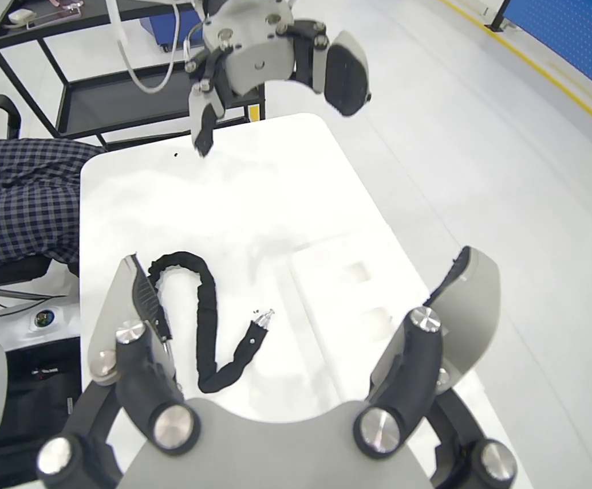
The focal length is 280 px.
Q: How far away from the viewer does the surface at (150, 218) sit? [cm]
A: ~53.9 cm
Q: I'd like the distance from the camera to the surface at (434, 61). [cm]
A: ~201.8 cm
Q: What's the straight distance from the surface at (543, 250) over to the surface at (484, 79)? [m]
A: ~1.439 m
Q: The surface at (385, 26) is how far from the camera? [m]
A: ~2.227 m
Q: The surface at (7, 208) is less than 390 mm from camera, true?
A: no
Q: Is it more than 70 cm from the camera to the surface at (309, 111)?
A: yes
